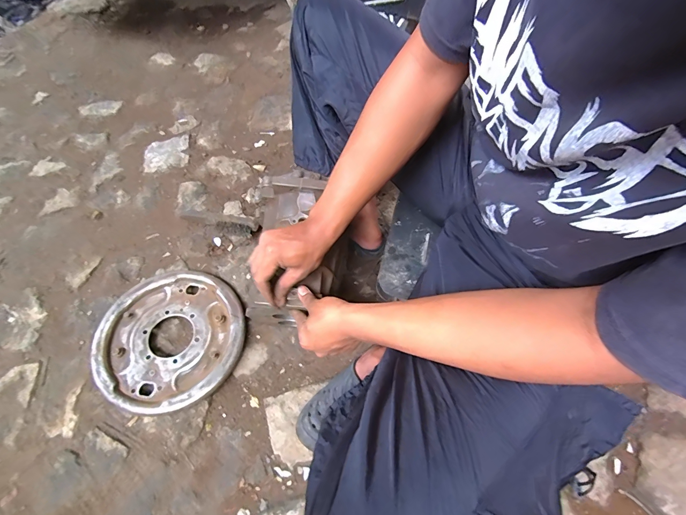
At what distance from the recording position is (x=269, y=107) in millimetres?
1086

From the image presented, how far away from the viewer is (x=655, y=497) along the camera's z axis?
560mm

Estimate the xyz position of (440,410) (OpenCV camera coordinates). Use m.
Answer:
(0.085, 0.133, 0.288)

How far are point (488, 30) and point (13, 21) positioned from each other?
2561 mm

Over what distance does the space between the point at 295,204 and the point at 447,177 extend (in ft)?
0.829

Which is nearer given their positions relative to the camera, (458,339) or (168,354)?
(458,339)

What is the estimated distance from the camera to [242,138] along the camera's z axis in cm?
102.9

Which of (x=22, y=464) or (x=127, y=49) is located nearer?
(x=22, y=464)

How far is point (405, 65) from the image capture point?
37.1cm

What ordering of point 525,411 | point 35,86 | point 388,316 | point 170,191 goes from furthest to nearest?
point 35,86, point 170,191, point 388,316, point 525,411

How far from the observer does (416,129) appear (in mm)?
404

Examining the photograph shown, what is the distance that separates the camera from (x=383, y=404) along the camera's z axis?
309mm

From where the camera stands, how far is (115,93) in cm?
115.5

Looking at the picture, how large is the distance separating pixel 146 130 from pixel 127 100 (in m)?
0.200

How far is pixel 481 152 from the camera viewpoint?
1.337 ft

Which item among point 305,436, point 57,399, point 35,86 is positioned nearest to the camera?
point 305,436

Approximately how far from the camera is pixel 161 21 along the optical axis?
4.501ft

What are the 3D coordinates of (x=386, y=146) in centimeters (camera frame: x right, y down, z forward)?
(5.5, -13.9, 41.5)

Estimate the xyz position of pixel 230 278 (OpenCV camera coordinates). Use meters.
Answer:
(-0.268, 0.049, 0.787)

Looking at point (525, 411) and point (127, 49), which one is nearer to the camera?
point (525, 411)

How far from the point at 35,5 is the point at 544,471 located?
276.2cm

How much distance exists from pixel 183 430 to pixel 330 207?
0.524 m

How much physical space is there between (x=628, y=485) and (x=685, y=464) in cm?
10.1
